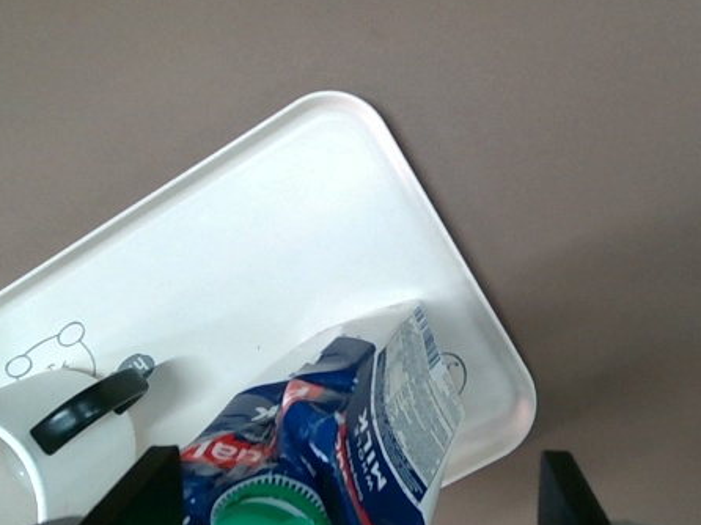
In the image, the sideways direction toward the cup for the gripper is left.
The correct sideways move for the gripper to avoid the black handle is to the right.
